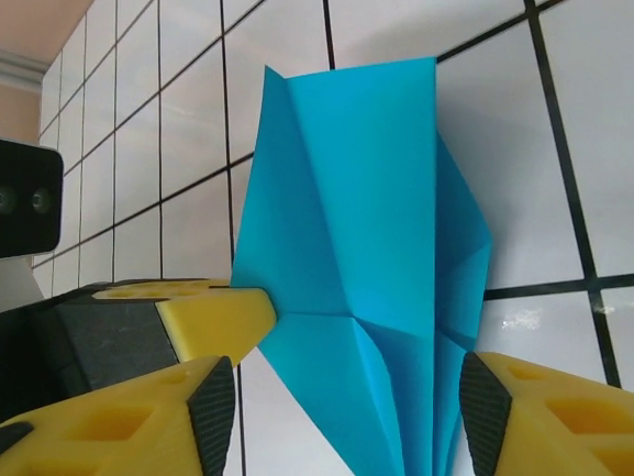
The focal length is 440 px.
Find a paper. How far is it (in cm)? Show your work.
Pixel: (364, 240)
Endpoints: (239, 241), (483, 281)
Apparent size = √((483 − 239)² + (281 − 241)²) = 247 px
Real size ≈ 9.2 cm
Distance = focal length × real size ÷ apparent size = 440 × 9.2 ÷ 247 = 16.4 cm
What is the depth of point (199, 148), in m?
0.319
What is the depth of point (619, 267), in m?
0.134
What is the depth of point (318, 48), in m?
0.239
